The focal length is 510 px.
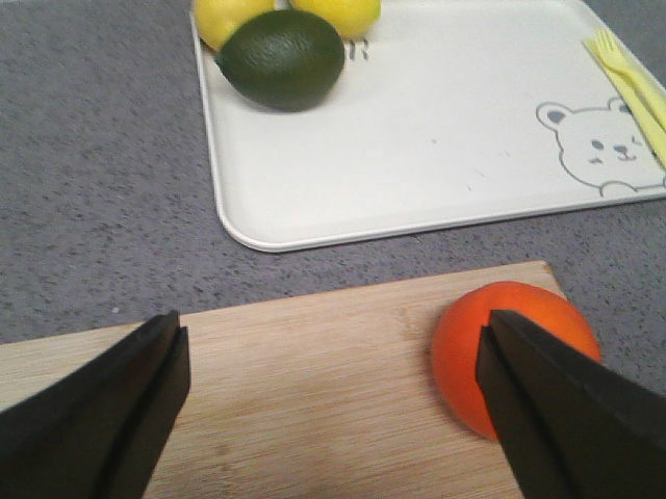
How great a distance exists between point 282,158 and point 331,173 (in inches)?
1.38

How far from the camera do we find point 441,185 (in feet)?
1.15

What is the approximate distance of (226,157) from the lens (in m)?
0.34

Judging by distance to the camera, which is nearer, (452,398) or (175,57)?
(452,398)

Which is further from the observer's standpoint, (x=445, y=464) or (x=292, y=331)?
(x=292, y=331)

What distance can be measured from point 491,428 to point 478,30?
37.2cm

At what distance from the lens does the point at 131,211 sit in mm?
310

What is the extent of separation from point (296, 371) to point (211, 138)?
165mm

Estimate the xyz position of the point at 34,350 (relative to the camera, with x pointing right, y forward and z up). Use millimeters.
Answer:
(-137, 235, -57)

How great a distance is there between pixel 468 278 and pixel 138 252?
18.9cm

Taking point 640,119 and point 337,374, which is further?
point 640,119

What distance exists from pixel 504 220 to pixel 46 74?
0.34 meters

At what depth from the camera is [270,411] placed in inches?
9.31

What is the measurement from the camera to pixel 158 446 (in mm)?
98

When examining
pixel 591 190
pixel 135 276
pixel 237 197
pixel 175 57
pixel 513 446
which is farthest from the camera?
pixel 175 57

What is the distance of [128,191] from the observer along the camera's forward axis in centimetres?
31.8

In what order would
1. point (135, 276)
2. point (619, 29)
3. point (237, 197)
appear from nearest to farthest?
point (135, 276) → point (237, 197) → point (619, 29)

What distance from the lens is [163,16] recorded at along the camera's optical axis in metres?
0.43

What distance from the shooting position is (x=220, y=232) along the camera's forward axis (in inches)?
12.10

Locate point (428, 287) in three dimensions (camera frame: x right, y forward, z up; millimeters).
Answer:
(53, 285, -34)

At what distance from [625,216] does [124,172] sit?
0.34 m

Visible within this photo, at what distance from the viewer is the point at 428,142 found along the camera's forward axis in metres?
0.37

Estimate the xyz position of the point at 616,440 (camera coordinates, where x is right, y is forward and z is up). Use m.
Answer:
(0.037, 0.067, -0.028)
